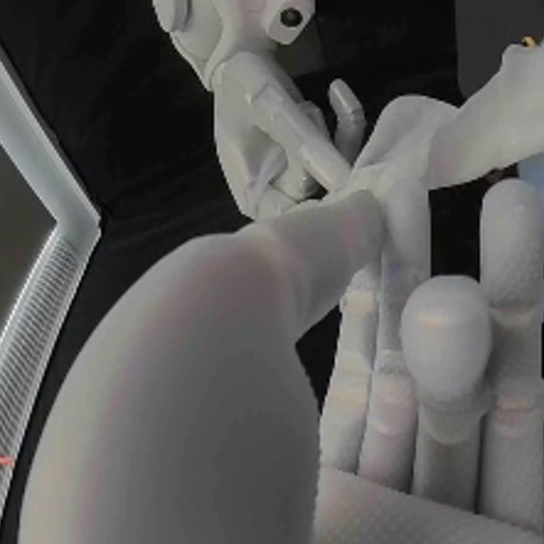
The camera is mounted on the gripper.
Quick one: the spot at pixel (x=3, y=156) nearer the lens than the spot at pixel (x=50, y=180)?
Yes.

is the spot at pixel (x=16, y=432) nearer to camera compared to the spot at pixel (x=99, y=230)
Yes.

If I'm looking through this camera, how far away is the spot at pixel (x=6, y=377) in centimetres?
That's 110.6 cm.

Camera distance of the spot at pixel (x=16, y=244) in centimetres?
It's 120.2 cm away.

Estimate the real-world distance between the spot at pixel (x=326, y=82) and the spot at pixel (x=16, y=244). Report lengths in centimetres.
About 133.1 cm apart.

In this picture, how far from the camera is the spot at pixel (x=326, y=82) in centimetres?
Looks like 108.0 cm.

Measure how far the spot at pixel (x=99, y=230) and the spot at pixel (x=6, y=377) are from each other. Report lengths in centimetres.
Close to 75.5 cm.

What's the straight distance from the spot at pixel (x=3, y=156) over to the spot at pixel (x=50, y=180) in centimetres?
It's about 24.6 cm.

